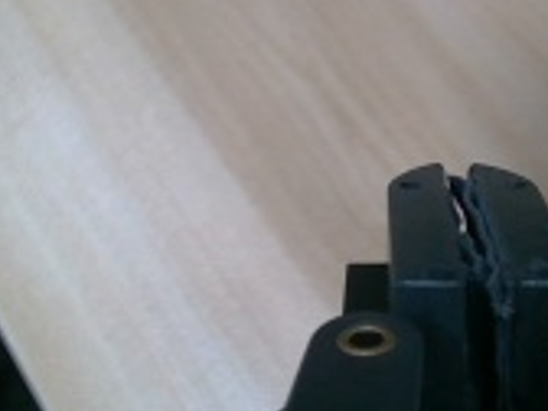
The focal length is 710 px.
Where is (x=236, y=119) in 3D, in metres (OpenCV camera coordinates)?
(-0.011, -0.027, 0.225)

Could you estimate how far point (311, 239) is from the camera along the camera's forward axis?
20.9cm

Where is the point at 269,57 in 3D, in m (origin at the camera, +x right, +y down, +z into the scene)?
(-0.001, -0.047, 0.227)

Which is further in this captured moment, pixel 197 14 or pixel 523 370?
pixel 197 14

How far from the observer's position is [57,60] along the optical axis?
0.247 meters

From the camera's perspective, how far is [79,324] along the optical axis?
8.74 inches

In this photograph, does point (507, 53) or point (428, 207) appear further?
point (507, 53)

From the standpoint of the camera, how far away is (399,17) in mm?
219

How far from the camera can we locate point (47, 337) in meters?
0.224

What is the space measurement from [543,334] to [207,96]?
17.1cm

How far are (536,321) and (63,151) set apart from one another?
0.629ft

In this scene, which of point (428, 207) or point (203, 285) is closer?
point (428, 207)

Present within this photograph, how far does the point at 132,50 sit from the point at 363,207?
0.309ft

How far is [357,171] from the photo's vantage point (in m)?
0.210

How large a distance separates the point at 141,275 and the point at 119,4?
0.303 feet

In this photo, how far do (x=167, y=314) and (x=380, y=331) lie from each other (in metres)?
0.150

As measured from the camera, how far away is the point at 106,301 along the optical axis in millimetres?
221

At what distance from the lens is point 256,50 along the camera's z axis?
0.229m

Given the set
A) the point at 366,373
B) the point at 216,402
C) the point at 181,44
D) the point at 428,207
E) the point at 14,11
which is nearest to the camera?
the point at 366,373

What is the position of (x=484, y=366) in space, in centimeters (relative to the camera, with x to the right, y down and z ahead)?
(2.4, 1.9, 8.0)

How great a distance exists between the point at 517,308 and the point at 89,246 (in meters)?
0.174

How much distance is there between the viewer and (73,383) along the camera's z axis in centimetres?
21.8

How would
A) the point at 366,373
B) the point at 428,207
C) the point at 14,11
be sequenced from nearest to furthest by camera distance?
the point at 366,373
the point at 428,207
the point at 14,11
